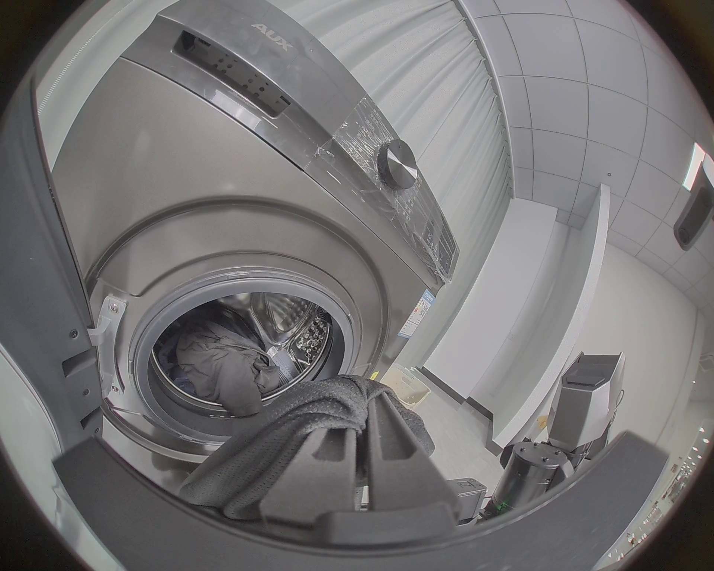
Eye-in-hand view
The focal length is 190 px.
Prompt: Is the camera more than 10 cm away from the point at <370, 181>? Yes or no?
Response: Yes

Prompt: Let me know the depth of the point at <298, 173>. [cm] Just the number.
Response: 15.4

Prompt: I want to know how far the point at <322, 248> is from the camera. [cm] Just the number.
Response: 21.5

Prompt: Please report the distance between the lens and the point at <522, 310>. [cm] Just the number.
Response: 190.3

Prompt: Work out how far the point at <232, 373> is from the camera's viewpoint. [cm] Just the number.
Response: 30.9

